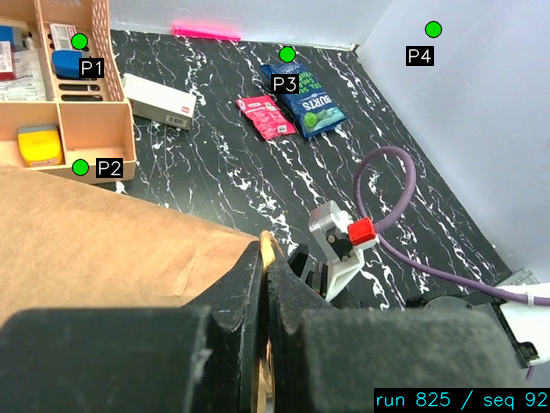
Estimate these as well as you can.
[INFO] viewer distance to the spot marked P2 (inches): 16.6
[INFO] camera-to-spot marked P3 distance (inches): 32.5
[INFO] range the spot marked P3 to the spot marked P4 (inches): 14.3
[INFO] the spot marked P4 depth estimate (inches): 32.2
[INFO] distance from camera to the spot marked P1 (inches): 21.8
